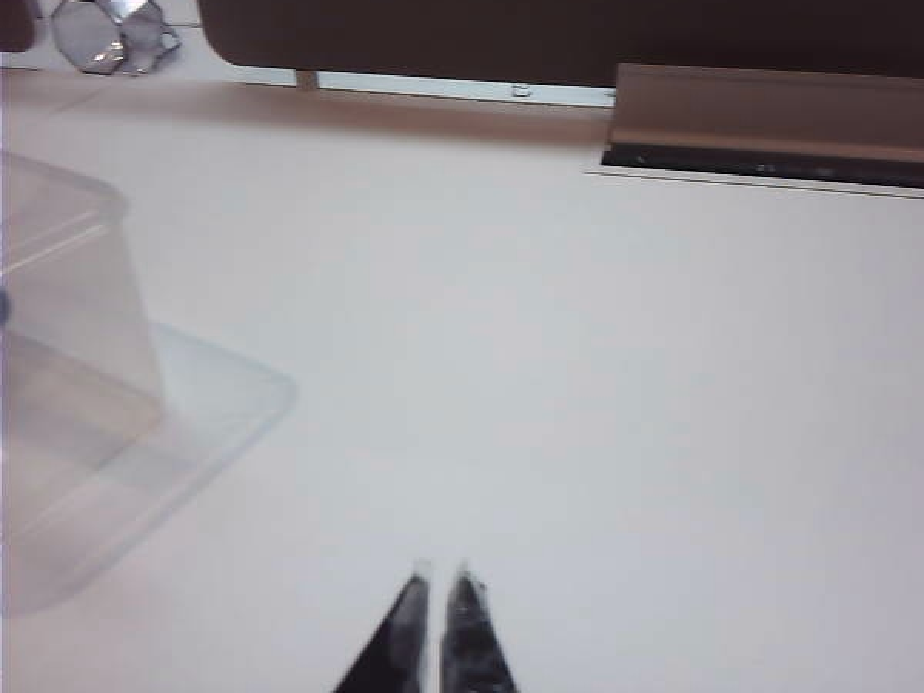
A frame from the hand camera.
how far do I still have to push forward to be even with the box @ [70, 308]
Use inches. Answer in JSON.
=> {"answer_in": 6}
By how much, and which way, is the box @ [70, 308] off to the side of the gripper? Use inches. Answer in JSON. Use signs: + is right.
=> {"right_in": -6}
